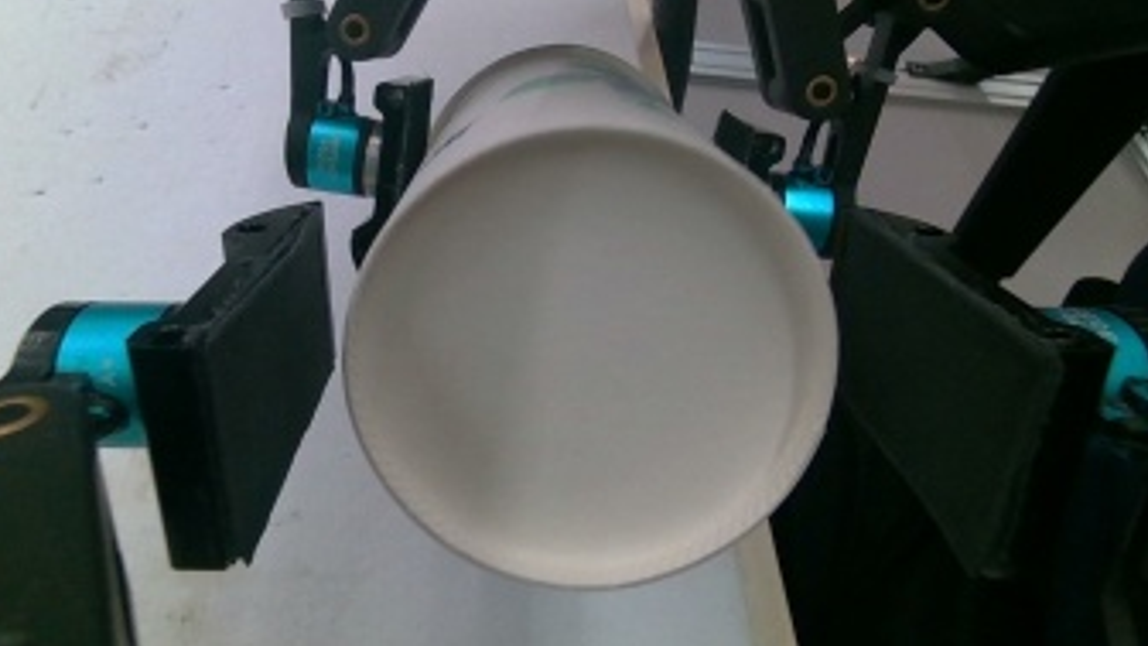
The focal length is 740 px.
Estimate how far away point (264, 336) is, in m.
0.082
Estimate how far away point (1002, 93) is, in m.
1.174
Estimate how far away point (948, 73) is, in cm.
117.5
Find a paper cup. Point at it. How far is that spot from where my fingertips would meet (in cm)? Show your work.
Where the fingertips would meet: pixel (581, 283), depth ≈ 11.2 cm
Paper cup: pixel (589, 346), depth ≈ 7.4 cm
Ahead = object depth - fingertip depth = 7.4 - 11.2 = -3.8 cm
Right of the fingertips ≈ -0.3 cm
Down from the fingertips ≈ 0.4 cm
Total distance = √(ahead² + right² + down²) = √((-3.8)² + (-0.3)² + 0.4²) = 3.8 cm
